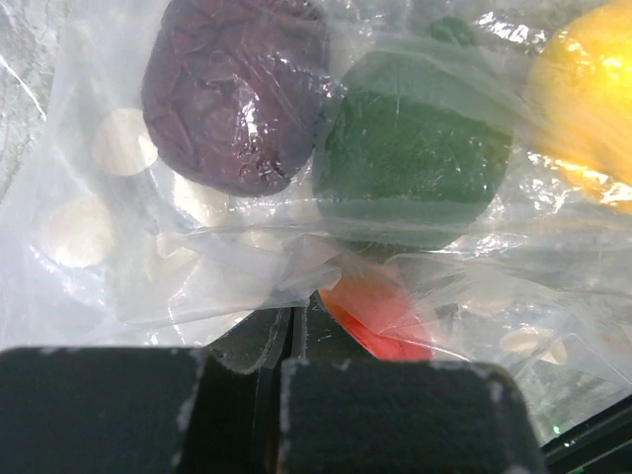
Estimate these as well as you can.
### Determine the vector, in mm, from the camera's origin to the dull maroon ball, with components along x right, y up, z forward.
(-27, 56, 133)

